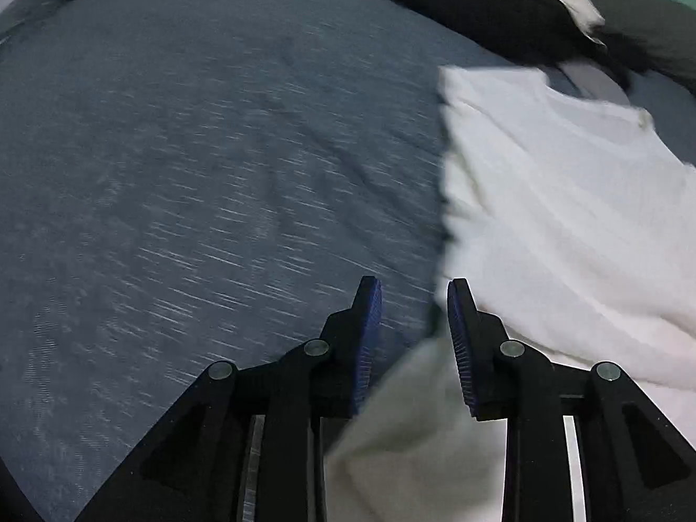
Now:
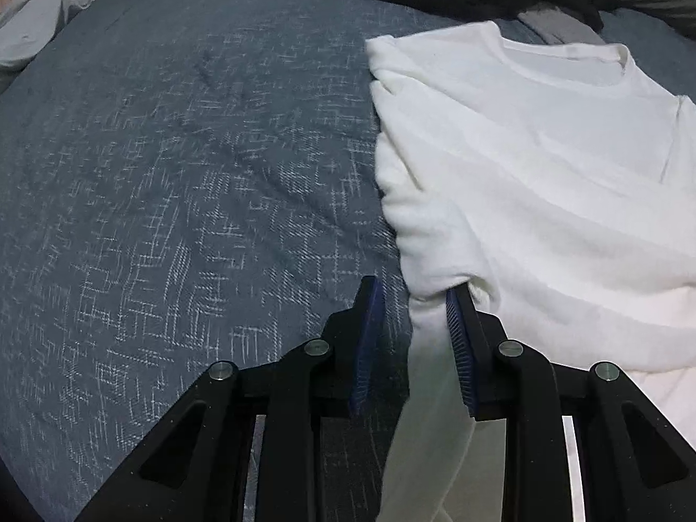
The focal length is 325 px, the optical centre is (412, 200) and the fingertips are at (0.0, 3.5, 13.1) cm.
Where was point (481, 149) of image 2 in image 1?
[525, 181]
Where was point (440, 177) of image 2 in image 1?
[493, 198]
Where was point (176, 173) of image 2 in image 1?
[264, 143]
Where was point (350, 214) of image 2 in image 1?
[421, 211]
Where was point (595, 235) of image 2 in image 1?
[602, 265]
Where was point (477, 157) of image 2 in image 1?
[522, 188]
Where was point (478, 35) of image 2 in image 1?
[528, 80]
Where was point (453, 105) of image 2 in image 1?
[505, 140]
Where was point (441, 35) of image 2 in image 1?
[500, 75]
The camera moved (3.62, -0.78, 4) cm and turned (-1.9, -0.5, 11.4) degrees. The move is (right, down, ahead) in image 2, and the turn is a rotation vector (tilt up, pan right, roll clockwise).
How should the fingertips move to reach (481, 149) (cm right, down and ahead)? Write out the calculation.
Match in image 1: (525, 181)
Lens distortion: too large to triangulate
Estimated depth ≈ 17.6 cm
Right of the camera = (x − centre x) × depth ÷ focal length = (481 − 412) × 17.6 ÷ 325 = 3.7 cm
Down from the camera = (y − centre y) × depth ÷ focal length = (149 − 200) × 17.6 ÷ 325 = -2.8 cm
From the fingertips = (right, down, depth) − fingertips = (3.7, -2.8, 17.6) − (0.0, 3.5, 13.1) = (3.7, -6.3, 4.5) cm
Between the fingers? no
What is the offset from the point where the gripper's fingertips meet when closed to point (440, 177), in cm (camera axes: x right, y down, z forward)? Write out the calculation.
Match in image 1: (493, 198)
Lens distortion: small
Corrected for the turn = (493, 198) rotated by (1.9, 0.5, -11.4) degrees = (493, 171)
Shift in x = 493 − 440 = 53 px
Pixels from centre = 493 − 412 = 81 px
Depth = (focal length × move right − pixels from centre × move ahead) ÷ shift = (325 × 3.62 − 81 × 4) ÷ 53 = (1176.5 − 324) ÷ 53 = 852.5 ÷ 53 = 16.1 cm
Right of the camera = (x − centre x) × depth ÷ focal length = (440 − 412) × 16.1 ÷ 325 = 1.4 cm
Down from the camera = (y − centre y) × depth ÷ focal length = (177 − 200) × 16.1 ÷ 325 = -1.1 cm
From the fingertips = (right, down, depth) − fingertips = (1.4, -1.1, 16.1) − (0.0, 3.5, 13.1) = (1.4, -4.6, 3.0) cm
Between the fingers? no
